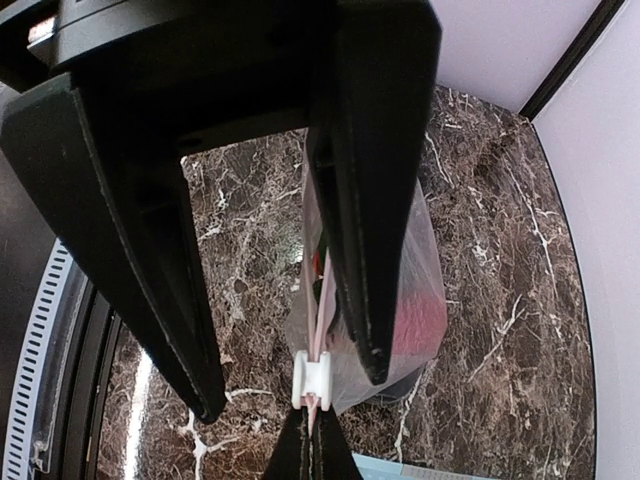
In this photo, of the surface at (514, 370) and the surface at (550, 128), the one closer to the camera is the surface at (514, 370).
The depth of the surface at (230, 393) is 0.332m.
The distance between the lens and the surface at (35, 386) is 0.281m.
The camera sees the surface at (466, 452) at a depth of 0.336m.
